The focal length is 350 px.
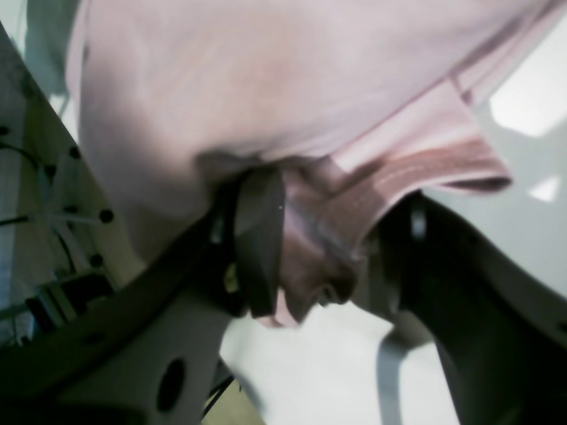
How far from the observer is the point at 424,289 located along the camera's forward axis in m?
0.08

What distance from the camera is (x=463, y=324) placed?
67 mm

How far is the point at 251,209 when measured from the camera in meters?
0.09

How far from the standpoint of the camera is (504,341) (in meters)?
0.06

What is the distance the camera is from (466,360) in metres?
0.07
